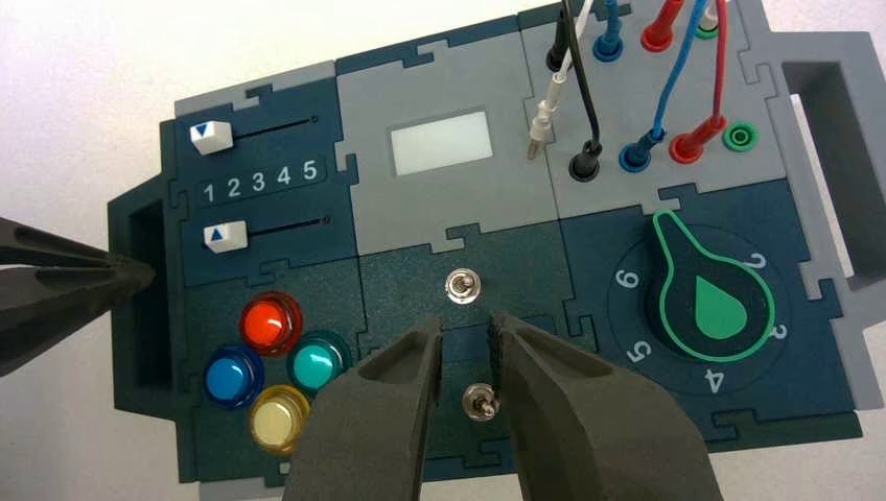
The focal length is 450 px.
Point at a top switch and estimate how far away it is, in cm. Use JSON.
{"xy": [210, 133], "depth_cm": 24.1}
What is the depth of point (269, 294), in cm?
23.6
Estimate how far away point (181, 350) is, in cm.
24.4
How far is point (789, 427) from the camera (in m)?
0.187
